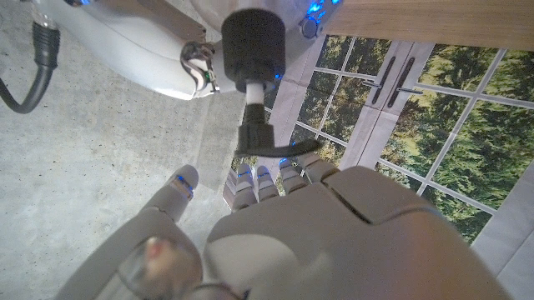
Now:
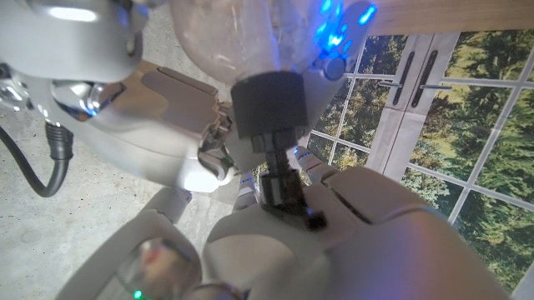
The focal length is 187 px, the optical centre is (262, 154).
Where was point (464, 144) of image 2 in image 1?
[426, 144]
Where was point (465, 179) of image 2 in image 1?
[424, 175]
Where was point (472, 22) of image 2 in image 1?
[445, 34]
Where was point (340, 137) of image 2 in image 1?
[322, 130]
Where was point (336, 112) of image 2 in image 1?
[321, 106]
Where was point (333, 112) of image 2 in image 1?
[318, 106]
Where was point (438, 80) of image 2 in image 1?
[412, 85]
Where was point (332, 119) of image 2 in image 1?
[317, 112]
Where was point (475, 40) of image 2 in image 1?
[446, 52]
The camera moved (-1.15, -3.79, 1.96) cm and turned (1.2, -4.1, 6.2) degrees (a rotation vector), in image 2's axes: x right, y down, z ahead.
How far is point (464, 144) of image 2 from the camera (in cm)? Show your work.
Match in image 1: (426, 144)
Lens distortion: small
Corrected for the turn = (426, 144) rotated by (-1.2, 4.1, -6.2) degrees = (449, 128)
Shift in y = 128 - 144 = -16 px
Pixels from centre = 128 - 154 = -26 px
Depth = (focal length * move down - pixels from centre * move ahead) / shift = (187 * (-3.79) - (-26) * 1.96) / (-16) = (-708.73 - (-50.96)) / (-16) = -657.77 / (-16) = 41.1 cm
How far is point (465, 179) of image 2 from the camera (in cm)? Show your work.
Match in image 1: (424, 175)
Lens distortion: small
Corrected for the turn = (424, 175) rotated by (-1.2, 4.1, -6.2) degrees = (451, 161)
Shift in y = 161 - 179 = -18 px
Pixels from centre = 161 - 154 = 7 px
Depth = (focal length * move down - pixels from centre * move ahead) / shift = (187 * (-3.79) - 7 * 1.96) / (-18) = (-708.73 - 13.72) / (-18) = -722.45 / (-18) = 40.1 cm
